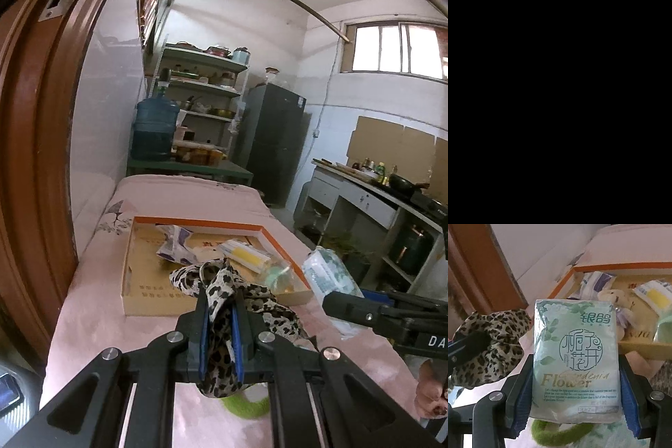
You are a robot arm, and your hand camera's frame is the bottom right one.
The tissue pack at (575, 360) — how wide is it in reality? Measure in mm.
That'd be about 48 mm.
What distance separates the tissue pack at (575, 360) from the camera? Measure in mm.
103 mm from the camera.
